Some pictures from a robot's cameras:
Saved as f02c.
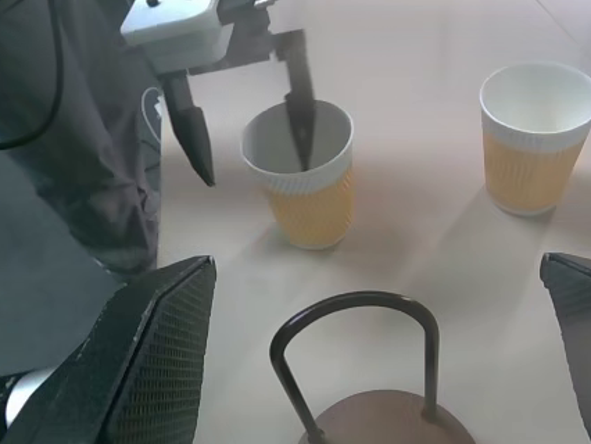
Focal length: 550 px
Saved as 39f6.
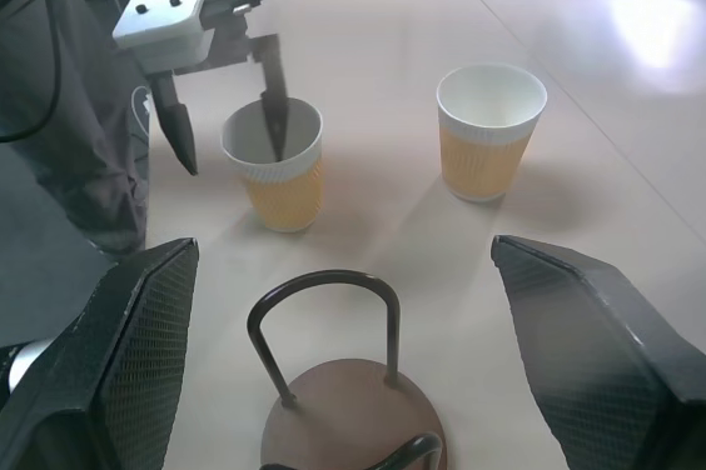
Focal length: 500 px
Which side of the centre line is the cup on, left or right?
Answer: Right.
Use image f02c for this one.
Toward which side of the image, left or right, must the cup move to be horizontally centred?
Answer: Left.
